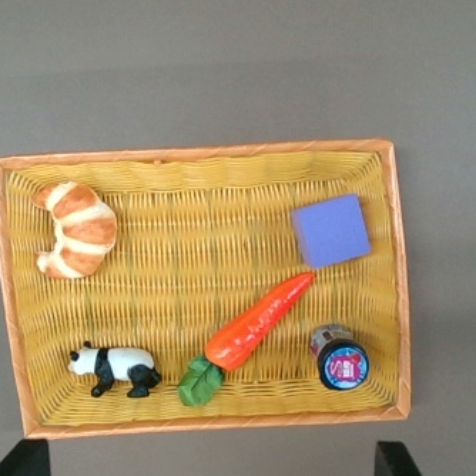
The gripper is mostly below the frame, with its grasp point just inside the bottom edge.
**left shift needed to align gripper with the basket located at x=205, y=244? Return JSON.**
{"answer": true}

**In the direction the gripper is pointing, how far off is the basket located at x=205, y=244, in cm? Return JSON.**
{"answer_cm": 44.3}

